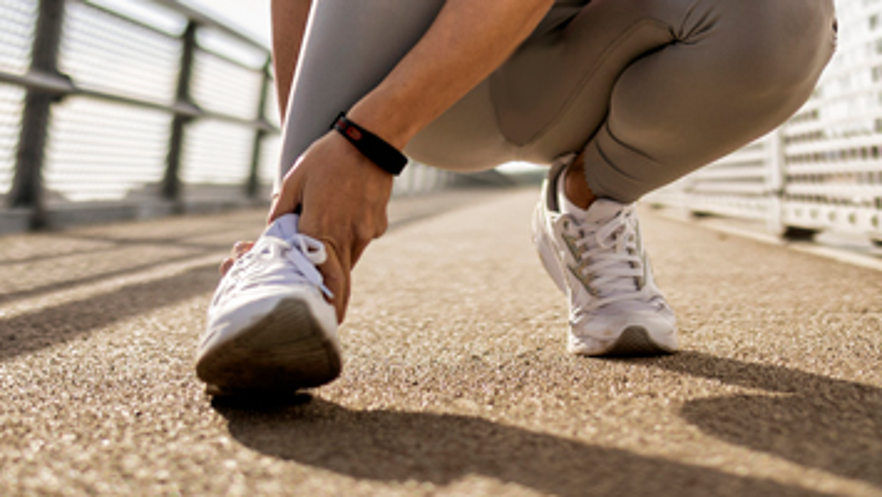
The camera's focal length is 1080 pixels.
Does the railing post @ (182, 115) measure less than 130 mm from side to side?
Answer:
yes
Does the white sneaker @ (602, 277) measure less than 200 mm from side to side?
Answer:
yes
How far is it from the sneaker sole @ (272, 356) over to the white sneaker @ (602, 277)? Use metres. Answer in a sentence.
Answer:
A straight line from the sneaker sole @ (272, 356) to the white sneaker @ (602, 277) would be 0.381 m long.
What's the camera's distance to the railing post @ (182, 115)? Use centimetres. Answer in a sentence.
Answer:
Along the camera's viewing axis, the railing post @ (182, 115) is 384.3 cm out.
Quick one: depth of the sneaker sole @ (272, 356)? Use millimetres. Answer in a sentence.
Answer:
Relative to the camera, the sneaker sole @ (272, 356) sits at a depth of 716 mm.
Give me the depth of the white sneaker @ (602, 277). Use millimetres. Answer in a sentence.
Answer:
In this image, the depth of the white sneaker @ (602, 277) is roughly 1004 mm.
